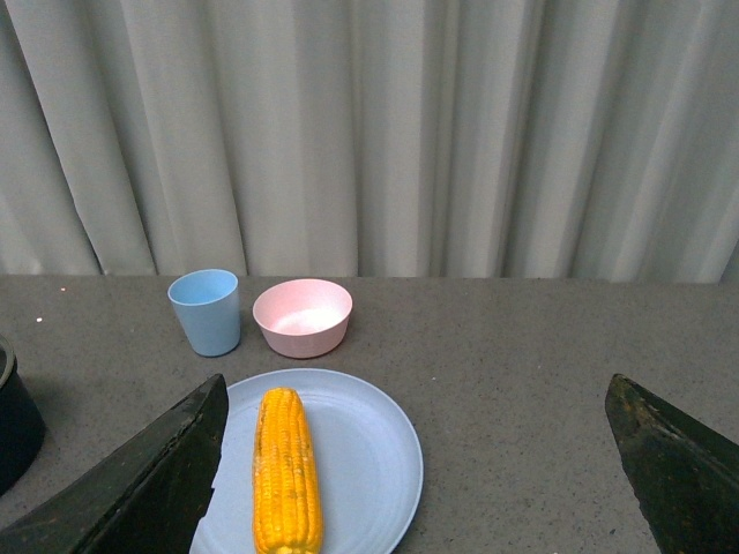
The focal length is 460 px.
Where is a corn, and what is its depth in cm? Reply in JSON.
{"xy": [289, 519], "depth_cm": 31.5}
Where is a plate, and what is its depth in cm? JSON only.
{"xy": [365, 439], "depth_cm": 42.9}
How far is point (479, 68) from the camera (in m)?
0.579
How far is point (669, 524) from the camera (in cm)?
8.1
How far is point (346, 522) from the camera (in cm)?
35.7
